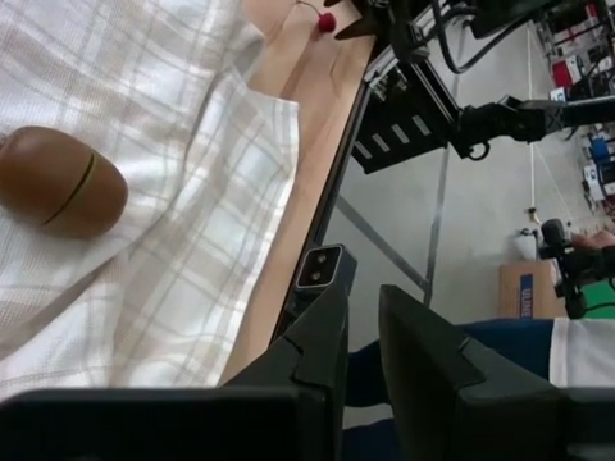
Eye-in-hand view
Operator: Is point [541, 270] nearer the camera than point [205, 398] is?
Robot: no
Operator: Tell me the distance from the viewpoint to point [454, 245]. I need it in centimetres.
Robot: 270 centimeters
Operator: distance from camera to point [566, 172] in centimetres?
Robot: 512 centimeters
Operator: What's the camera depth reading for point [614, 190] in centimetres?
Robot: 458 centimeters
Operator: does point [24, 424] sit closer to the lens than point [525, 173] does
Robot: yes
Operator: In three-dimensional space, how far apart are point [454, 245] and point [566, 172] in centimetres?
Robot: 348 centimeters
